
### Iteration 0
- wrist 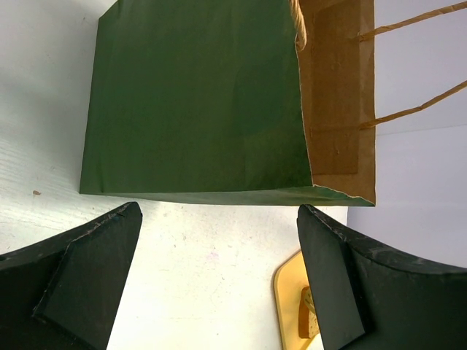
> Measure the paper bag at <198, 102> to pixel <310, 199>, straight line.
~0.09 m
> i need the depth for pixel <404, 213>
~0.87 m
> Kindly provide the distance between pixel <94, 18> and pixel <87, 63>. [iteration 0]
~0.06 m
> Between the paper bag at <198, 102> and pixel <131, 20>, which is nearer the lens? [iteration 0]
The paper bag at <198, 102>

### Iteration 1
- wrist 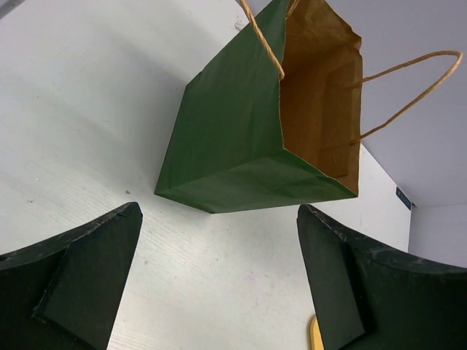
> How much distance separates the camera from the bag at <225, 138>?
~0.30 m
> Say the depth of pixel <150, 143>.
~0.45 m
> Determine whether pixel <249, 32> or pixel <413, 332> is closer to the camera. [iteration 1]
Pixel <413, 332>
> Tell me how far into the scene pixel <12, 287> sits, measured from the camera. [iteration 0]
~0.06 m
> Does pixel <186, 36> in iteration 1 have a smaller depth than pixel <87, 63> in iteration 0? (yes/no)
No
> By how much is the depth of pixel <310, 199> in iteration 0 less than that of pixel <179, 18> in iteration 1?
0.35 m
